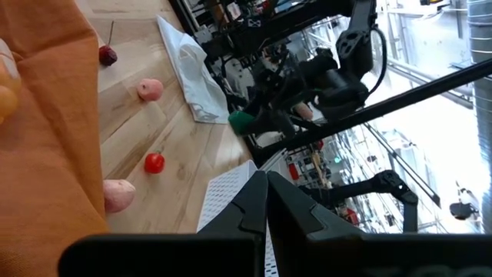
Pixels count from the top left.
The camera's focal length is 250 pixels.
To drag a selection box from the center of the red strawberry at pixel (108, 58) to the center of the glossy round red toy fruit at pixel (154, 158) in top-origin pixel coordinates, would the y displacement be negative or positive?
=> positive
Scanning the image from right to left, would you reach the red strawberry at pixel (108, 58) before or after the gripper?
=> after
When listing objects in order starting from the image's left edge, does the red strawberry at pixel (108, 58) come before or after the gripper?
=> before
